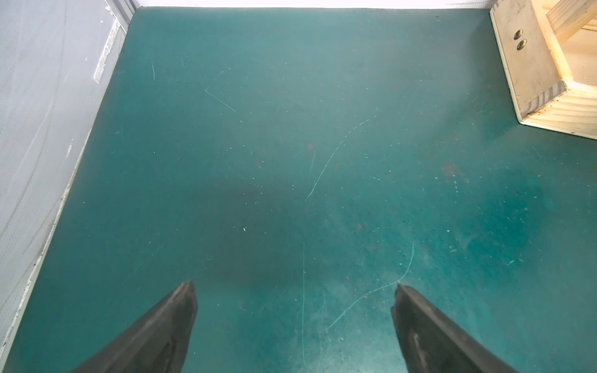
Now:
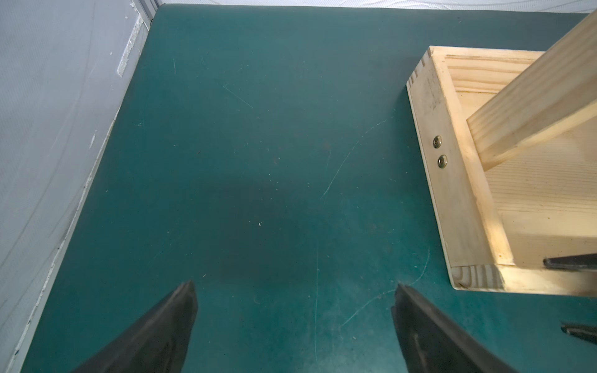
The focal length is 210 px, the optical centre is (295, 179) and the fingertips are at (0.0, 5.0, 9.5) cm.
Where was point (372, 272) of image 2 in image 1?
[358, 271]
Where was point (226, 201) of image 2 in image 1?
[209, 207]
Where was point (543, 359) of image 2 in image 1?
[523, 347]
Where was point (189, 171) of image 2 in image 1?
[170, 178]
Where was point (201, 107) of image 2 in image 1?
[181, 112]
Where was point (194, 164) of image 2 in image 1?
[176, 171]
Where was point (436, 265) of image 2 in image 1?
[420, 261]
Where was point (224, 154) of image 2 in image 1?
[207, 159]
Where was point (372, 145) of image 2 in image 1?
[356, 145]
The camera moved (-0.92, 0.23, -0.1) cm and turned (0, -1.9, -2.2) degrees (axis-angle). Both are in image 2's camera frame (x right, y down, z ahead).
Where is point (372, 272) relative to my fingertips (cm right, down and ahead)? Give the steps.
Same point in image 1: (358, 271)
Lens distortion: small
Without the rotation = (358, 271) rotated by (0, 1.9, 2.2) degrees = (362, 274)
Parallax in x = 362 - 372 = -10 px
Pixels from centre = 362 - 295 = 67 px
Depth = (focal length * move right - pixels from centre * move ahead) / parallax = (210 * (-0.92) - 67 * (-0.1)) / (-10) = (-193.2 - (-6.7)) / (-10) = -186.5 / (-10) = 18.6 cm
Right of the camera ≈ 6.9 cm
Down from the camera ≈ 7.7 cm
Offset = (right, down, depth) - fingertips = (6.9, 7.7, 18.6) - (0.0, 5.0, 9.5) = (6.9, 2.7, 9.1) cm
If I closed now, would that point be between the fingertips? no
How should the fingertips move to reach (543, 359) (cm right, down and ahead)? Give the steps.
Same point in image 1: (523, 347)
Lens distortion: small, but non-square pixels can throw off triangulation
Depth ≈ 16.8 cm
Right of the camera ≈ 19.8 cm
Down from the camera ≈ 13.5 cm
Offset = (right, down, depth) - fingertips = (19.8, 13.5, 16.8) - (0.0, 5.0, 9.5) = (19.8, 8.5, 7.3) cm
If I closed now, would that point be between the fingertips? no
